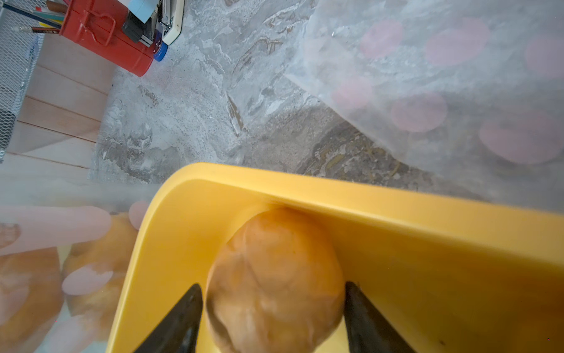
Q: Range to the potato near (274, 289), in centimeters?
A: 7.7 cm
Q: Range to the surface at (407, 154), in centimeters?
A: 11.6 cm
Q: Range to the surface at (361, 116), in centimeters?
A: 13.4 cm
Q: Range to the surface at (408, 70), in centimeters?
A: 12.3 cm
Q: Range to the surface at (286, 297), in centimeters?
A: 7.6 cm
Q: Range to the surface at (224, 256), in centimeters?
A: 8.8 cm
